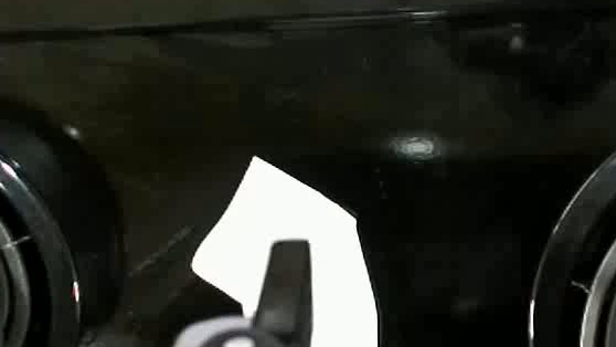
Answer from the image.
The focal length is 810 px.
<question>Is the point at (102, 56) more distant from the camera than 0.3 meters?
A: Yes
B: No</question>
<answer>A</answer>
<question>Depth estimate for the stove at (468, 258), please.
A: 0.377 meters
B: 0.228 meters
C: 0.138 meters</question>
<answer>A</answer>
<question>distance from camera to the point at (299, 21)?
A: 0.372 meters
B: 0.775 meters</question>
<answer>A</answer>
